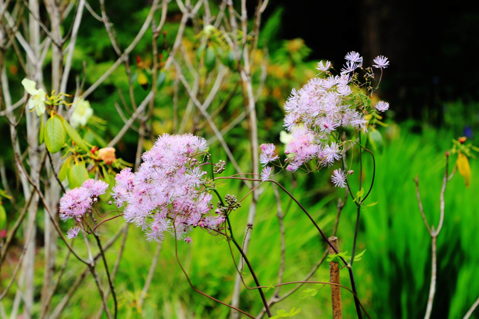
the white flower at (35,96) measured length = 54 mm.
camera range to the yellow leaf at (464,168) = 869 mm.
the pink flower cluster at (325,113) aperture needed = 97 mm.
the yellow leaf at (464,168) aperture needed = 21 mm.
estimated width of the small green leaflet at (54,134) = 29 mm.
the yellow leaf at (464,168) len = 60 mm.
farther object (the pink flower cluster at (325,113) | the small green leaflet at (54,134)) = The small green leaflet.
